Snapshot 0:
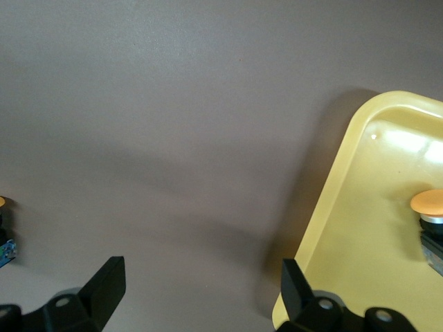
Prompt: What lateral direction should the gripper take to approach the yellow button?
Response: right

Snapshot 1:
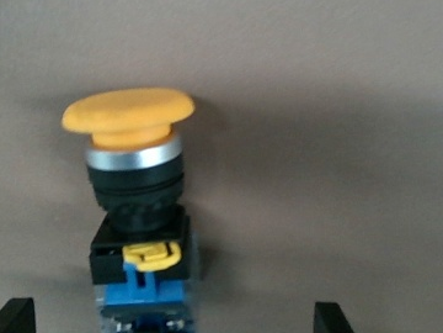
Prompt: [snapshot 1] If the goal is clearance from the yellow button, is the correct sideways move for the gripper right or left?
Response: right

